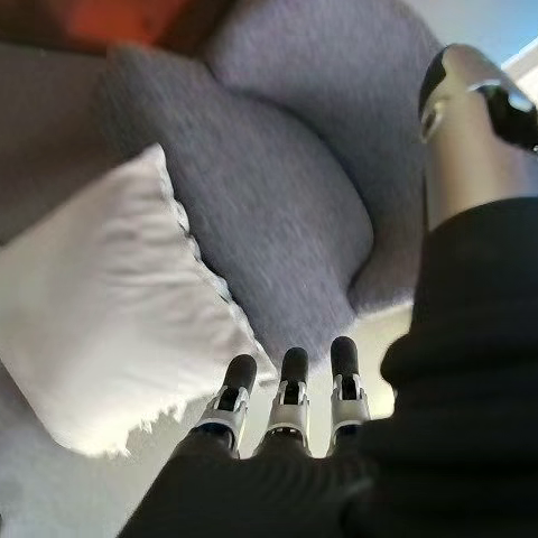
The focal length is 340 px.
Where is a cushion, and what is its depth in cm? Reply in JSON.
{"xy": [99, 304], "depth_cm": 45.9}
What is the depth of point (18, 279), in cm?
49.9
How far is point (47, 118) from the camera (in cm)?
83.4
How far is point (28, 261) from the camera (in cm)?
49.9
